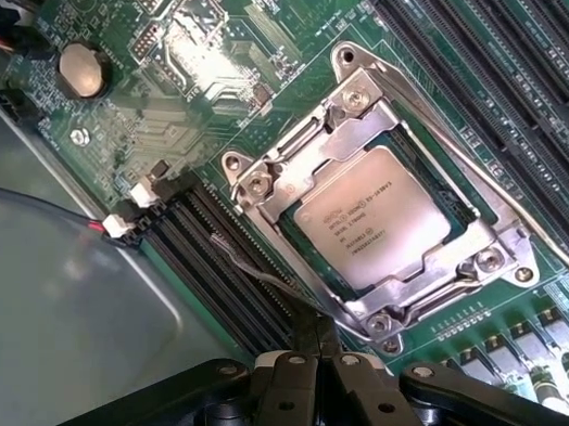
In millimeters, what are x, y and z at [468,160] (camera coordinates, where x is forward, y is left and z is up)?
(137, -59, 17)

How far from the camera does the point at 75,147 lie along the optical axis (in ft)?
0.608

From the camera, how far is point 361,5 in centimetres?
13.5

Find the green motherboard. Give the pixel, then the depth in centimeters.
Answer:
(205, 49), 15.4 centimeters

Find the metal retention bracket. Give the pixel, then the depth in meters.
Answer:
(352,87), 0.138 meters

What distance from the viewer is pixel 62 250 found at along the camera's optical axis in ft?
0.541

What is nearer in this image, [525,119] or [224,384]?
[224,384]

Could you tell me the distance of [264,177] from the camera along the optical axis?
156mm

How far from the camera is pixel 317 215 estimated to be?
6.04 inches

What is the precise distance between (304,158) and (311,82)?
2.6 centimetres

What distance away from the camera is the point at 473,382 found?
9.9cm

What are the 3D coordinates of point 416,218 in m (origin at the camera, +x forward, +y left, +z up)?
(0.143, -0.044, -0.002)

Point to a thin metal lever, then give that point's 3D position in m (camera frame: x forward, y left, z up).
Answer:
(269, 276), at (0.174, 0.006, -0.026)

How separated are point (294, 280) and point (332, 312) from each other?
2.0 cm

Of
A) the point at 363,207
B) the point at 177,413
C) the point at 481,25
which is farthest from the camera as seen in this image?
the point at 363,207

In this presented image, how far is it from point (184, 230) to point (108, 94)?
0.206 ft

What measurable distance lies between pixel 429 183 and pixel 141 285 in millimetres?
125

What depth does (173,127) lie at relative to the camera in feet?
0.548

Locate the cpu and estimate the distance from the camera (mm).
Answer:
[374, 217], 147 mm

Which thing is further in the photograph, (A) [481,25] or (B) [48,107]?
(B) [48,107]

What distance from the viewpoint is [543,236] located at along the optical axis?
0.139 metres
